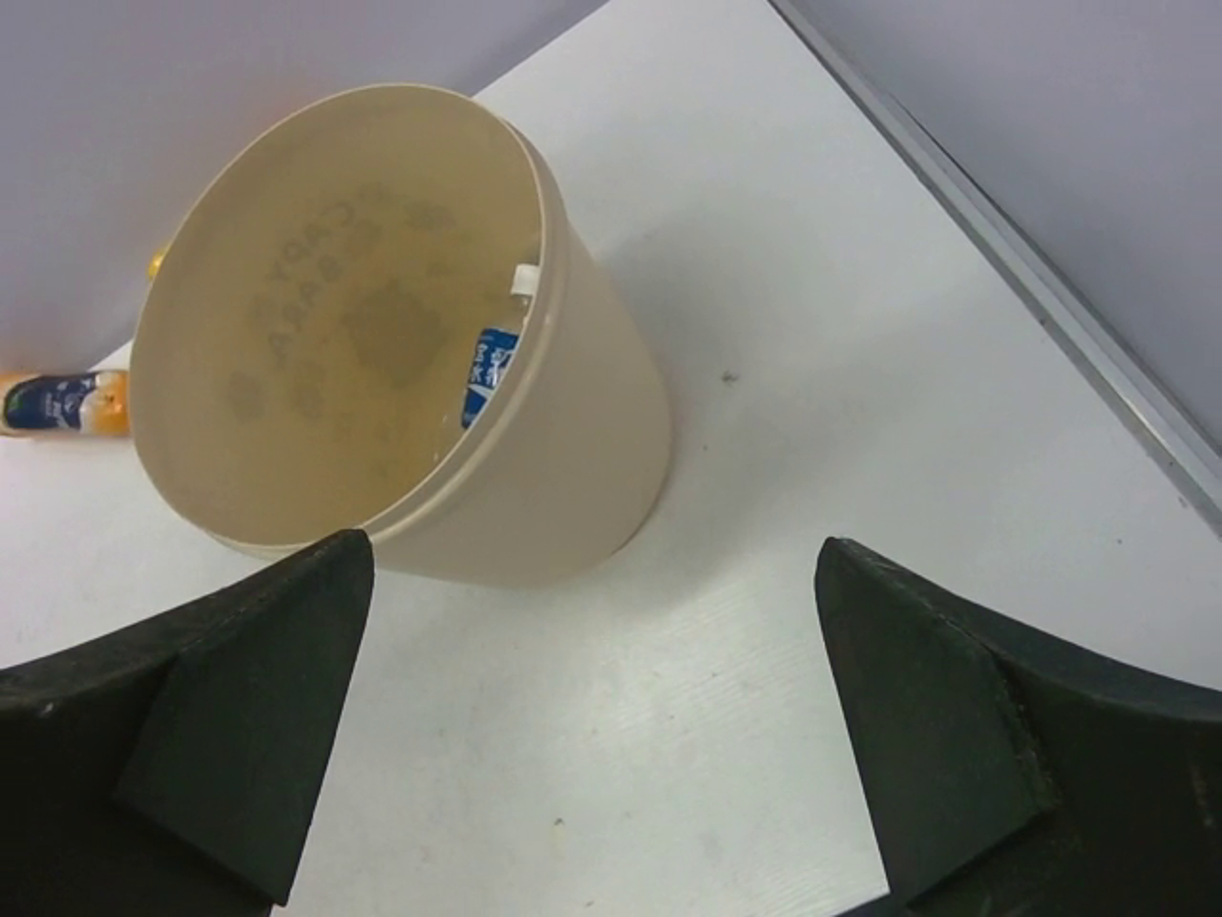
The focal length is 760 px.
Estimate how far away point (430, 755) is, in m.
0.521
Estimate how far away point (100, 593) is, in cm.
67.9
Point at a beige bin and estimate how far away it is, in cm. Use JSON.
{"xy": [329, 287], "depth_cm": 46.5}
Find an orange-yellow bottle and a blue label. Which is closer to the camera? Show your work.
Orange-yellow bottle: at (83, 402), depth ≈ 67.2 cm
Blue label: at (493, 348), depth ≈ 47.6 cm
Comparison: 47.6 < 67.2
Closer: blue label
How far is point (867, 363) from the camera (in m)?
0.486
